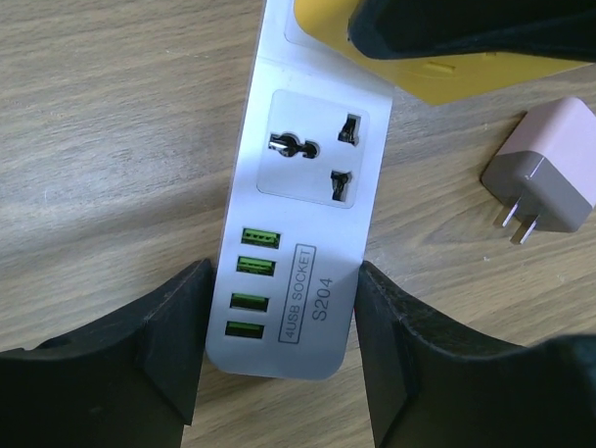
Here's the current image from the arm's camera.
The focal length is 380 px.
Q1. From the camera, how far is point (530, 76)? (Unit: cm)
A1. Approximately 8.8 centimetres.

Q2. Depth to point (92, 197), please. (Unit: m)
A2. It's roughly 0.141 metres from the lens.

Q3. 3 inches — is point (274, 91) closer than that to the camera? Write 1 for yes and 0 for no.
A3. 0

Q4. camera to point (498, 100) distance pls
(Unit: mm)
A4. That's 176 millimetres.

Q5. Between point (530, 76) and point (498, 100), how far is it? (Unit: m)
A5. It comes to 0.100 metres.

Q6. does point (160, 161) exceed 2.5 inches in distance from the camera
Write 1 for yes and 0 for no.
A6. 1

